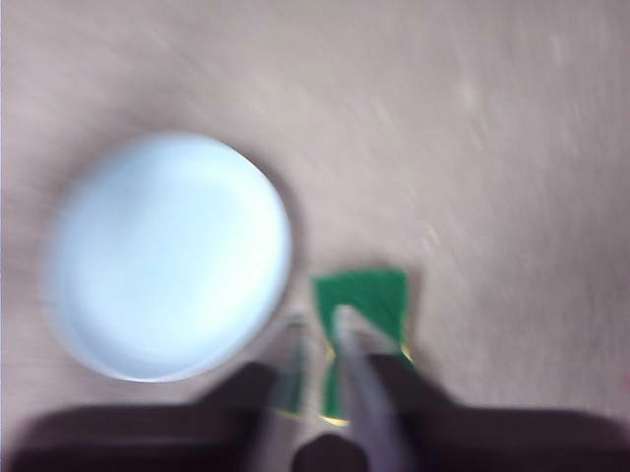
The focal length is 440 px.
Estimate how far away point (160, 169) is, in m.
0.40
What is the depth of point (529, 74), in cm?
38.3
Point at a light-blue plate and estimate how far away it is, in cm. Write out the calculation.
Location: (169, 261)
Opposite edges: (74, 354), (255, 168)
Size in pixels = sqrt((255 - 74)^2 + (354 - 168)^2) = 260 px
True size ≈ 19.8 cm
Depth = focal length * true size / size in pixels = 440 * 19.8 / 260 = 33.5 cm
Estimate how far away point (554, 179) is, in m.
0.35
